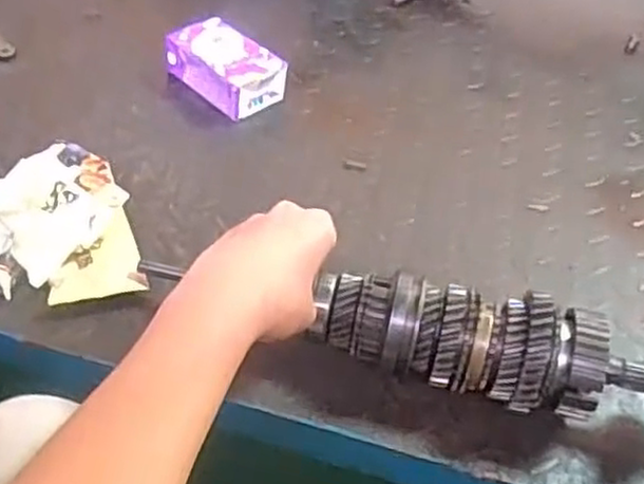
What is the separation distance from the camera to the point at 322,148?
695 millimetres

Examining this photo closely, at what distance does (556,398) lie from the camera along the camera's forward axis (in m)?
0.491

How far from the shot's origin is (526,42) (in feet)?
2.872

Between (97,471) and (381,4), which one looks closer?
(97,471)

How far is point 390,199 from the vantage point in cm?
66.2

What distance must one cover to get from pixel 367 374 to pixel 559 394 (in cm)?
12.1

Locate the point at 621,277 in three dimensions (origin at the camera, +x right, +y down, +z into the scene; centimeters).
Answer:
(23.9, 2.8, 63.4)

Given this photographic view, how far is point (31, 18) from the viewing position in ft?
2.593

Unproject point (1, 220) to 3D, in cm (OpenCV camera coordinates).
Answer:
(-23.1, -1.6, 54.2)

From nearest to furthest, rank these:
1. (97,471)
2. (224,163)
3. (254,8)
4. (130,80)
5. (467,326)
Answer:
1. (97,471)
2. (467,326)
3. (224,163)
4. (130,80)
5. (254,8)

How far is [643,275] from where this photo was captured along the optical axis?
0.640 meters

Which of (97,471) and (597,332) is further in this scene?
(597,332)

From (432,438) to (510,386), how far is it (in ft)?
0.202

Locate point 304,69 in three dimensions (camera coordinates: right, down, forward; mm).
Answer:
(-18, -176, 778)

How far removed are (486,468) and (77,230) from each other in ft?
1.080

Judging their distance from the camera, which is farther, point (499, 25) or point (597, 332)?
point (499, 25)

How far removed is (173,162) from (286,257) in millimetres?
253

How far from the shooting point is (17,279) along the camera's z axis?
53.8cm

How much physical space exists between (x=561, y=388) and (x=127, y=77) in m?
0.491

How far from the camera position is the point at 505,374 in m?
0.490

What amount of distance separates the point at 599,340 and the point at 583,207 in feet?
0.737

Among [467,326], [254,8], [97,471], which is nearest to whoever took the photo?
[97,471]

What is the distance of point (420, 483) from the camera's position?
504mm
